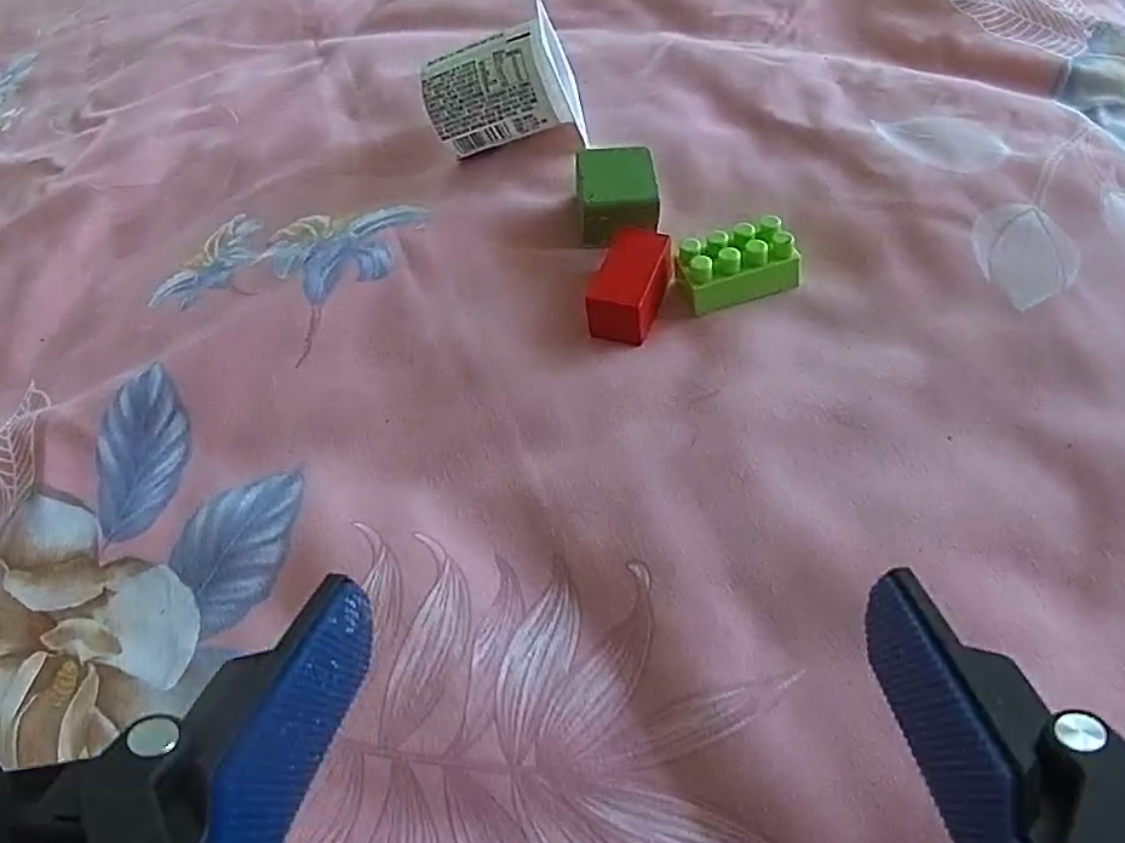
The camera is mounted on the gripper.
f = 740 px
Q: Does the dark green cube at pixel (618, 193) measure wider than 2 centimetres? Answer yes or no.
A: Yes.
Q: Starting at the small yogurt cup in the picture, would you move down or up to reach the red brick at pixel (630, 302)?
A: Down.
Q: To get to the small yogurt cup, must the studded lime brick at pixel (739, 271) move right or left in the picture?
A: Left.
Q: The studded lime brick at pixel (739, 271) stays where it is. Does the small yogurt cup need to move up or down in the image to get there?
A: Down.
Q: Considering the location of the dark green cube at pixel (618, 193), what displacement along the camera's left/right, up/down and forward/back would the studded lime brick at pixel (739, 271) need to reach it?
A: Left by 4.3 centimetres, up by 3.2 centimetres, forward by 1.1 centimetres.
